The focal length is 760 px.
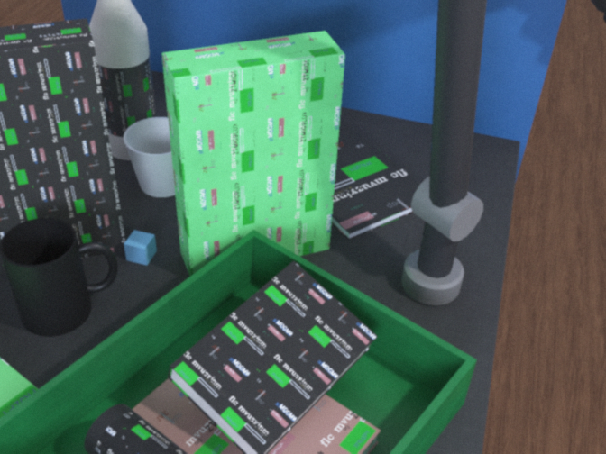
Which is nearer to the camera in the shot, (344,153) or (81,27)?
(81,27)

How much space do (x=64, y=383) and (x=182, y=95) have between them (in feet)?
0.987

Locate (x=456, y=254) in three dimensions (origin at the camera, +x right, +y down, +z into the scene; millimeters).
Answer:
(201, 36, 985)

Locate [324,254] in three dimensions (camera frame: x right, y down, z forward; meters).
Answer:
(0.027, 0.035, 0.976)

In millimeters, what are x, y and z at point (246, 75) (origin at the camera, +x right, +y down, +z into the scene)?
(-57, -154, 771)

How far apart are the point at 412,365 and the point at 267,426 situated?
0.190 meters

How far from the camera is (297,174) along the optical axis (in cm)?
88.0

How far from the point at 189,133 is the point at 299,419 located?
1.023 ft

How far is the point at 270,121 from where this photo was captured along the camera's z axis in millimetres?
818

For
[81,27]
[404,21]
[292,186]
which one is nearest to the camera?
[81,27]

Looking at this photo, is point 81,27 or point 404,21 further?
point 404,21

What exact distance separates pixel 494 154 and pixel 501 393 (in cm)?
99.4

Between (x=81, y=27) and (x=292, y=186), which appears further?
(x=292, y=186)

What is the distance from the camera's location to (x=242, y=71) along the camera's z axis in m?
0.766

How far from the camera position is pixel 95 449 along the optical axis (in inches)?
27.87

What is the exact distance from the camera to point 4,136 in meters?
0.814

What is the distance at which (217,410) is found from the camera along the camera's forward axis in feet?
2.325

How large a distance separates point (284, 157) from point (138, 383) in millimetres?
293

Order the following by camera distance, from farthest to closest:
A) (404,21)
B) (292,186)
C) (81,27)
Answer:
(404,21)
(292,186)
(81,27)

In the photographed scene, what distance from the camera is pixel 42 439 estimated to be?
0.741m

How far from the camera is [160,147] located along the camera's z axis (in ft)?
3.522

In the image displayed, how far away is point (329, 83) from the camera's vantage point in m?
0.814

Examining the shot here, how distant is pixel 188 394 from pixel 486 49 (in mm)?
678
